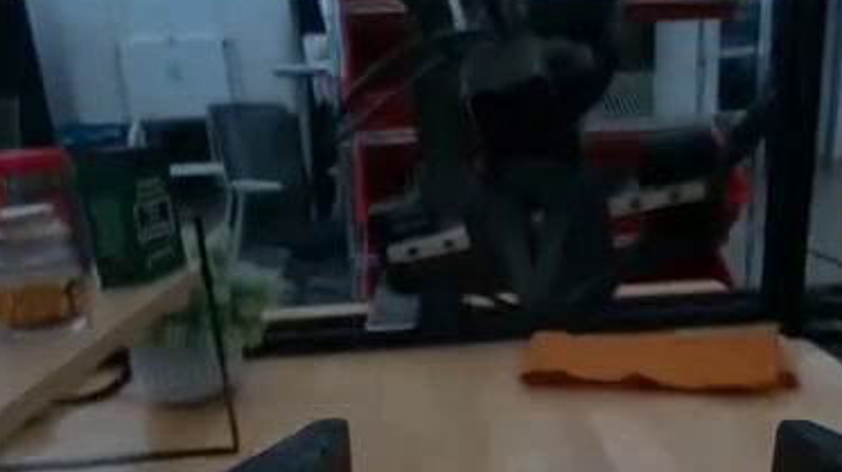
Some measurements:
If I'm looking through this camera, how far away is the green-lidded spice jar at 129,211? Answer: 42.4 cm
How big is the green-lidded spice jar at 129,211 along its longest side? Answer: 7.8 cm
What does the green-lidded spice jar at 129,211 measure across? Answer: 5.0 cm
